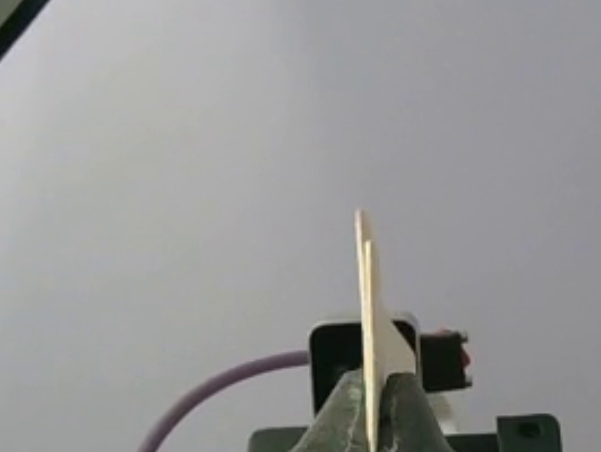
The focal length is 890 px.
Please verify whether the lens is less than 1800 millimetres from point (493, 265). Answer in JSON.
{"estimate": true}

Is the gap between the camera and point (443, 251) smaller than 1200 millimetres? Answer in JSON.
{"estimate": true}

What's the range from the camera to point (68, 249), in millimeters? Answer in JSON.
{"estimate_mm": 830}

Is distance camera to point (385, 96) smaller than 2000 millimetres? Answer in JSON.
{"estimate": true}

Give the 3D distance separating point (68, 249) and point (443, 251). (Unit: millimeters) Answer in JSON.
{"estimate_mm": 337}

